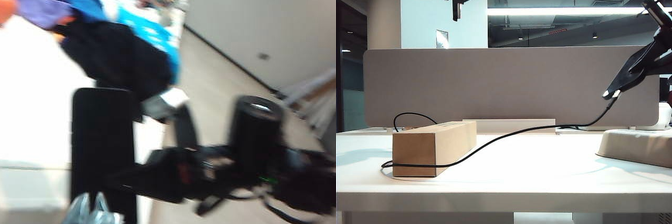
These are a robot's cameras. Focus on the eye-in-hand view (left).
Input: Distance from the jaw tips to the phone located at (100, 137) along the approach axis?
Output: around 25.4 cm
